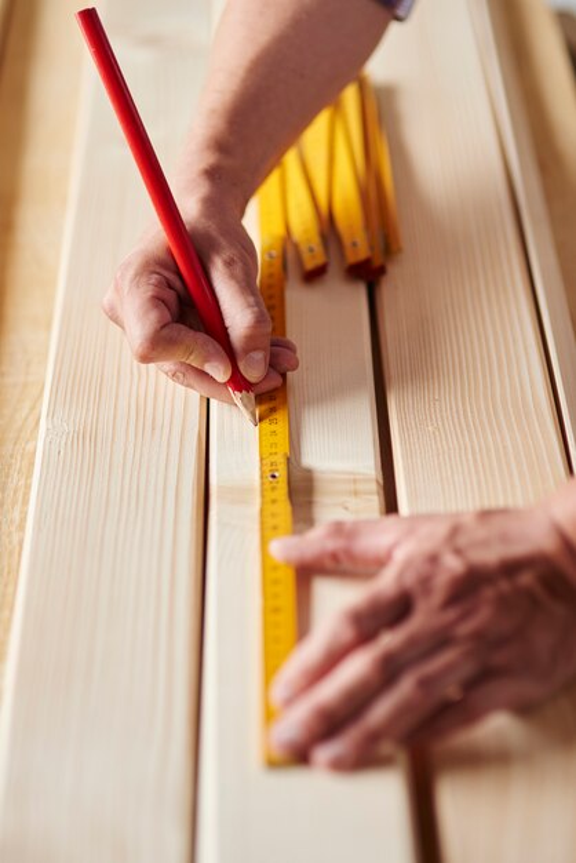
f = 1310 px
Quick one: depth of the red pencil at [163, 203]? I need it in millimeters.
I'd say 650 millimeters.

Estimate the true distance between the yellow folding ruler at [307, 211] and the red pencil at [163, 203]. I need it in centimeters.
My estimate is 14.0 centimeters.

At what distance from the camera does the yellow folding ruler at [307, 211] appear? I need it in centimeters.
Looks like 76.8 centimeters.

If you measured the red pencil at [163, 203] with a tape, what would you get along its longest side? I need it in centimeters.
I'd put the red pencil at [163, 203] at 21.8 centimeters.

